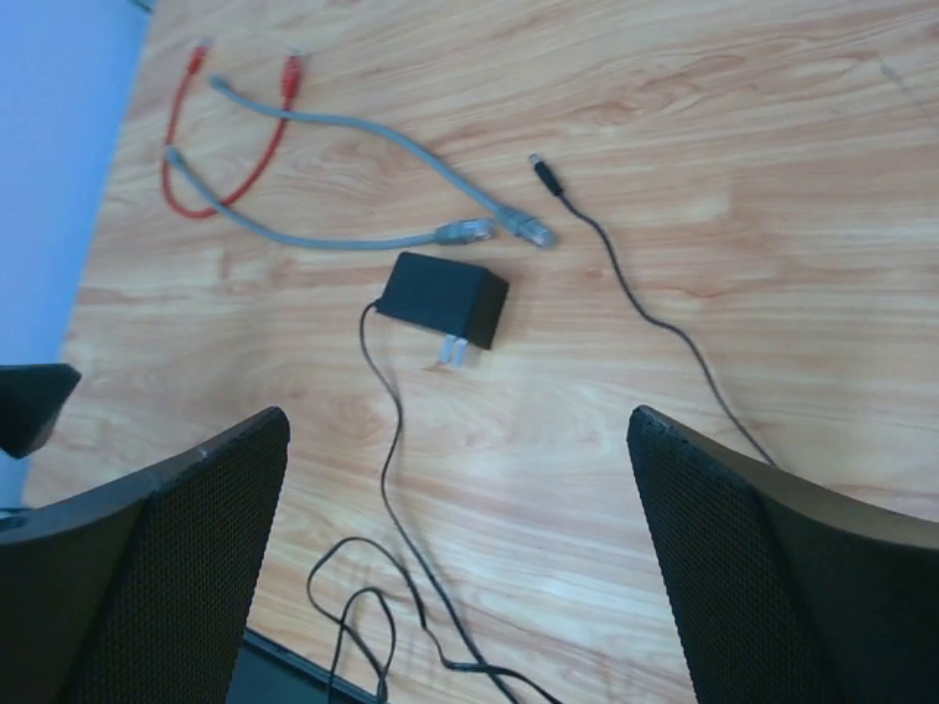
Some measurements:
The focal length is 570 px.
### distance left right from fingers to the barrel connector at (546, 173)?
right: 1.9 in

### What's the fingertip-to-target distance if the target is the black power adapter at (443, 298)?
about 7.2 in

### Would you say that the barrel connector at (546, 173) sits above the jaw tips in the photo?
yes

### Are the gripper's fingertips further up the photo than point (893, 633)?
yes

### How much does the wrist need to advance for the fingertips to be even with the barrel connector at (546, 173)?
about 8.3 in

